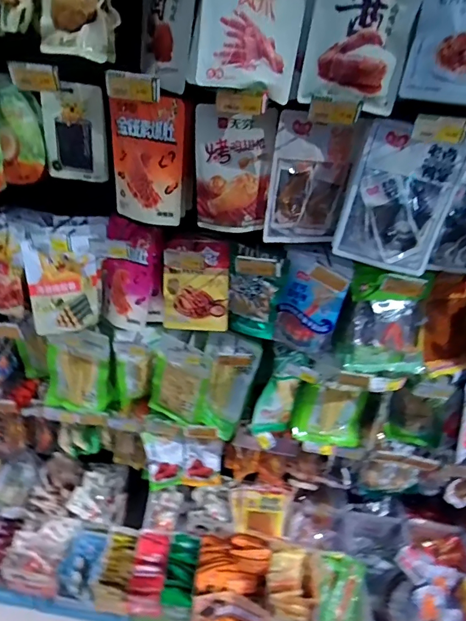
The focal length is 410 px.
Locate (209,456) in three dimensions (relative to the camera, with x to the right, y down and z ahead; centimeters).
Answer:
(-7.0, 43.9, 121.9)

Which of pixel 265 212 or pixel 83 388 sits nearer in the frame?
pixel 265 212

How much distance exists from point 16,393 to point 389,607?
1.315 m

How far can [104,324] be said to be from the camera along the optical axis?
1.134 metres

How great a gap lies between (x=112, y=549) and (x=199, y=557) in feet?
0.878

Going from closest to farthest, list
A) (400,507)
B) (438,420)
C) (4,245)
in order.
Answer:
(4,245)
(438,420)
(400,507)

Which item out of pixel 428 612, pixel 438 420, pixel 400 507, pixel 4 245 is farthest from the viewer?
pixel 400 507

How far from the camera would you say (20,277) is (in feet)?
3.306

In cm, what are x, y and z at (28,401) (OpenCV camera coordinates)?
(-61.7, 27.5, 122.3)

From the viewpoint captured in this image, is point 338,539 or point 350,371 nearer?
point 350,371

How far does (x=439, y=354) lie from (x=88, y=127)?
1.006 metres

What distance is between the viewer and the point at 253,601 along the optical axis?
114.2cm

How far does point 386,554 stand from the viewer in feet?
4.234

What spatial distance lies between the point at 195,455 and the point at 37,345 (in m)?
0.575

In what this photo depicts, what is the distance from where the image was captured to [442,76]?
2.388ft

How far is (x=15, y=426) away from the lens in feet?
3.974

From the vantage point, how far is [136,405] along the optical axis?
3.954 feet

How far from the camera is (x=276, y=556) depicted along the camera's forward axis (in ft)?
4.049

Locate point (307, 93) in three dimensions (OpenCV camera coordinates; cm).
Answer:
(13.6, -39.9, 78.1)

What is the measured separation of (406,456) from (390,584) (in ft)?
1.528

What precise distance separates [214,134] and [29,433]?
101.8cm

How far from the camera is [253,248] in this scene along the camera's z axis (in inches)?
39.39

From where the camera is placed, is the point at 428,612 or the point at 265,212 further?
the point at 428,612
